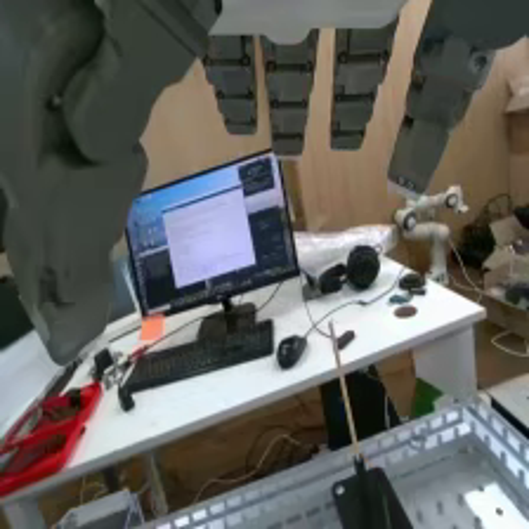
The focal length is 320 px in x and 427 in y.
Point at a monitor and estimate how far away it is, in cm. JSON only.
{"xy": [218, 234], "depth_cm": 106.8}
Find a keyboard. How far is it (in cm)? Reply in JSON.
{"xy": [180, 362], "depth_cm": 95.2}
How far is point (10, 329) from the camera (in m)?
1.058
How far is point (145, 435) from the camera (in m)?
0.731
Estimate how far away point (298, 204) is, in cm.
271.0
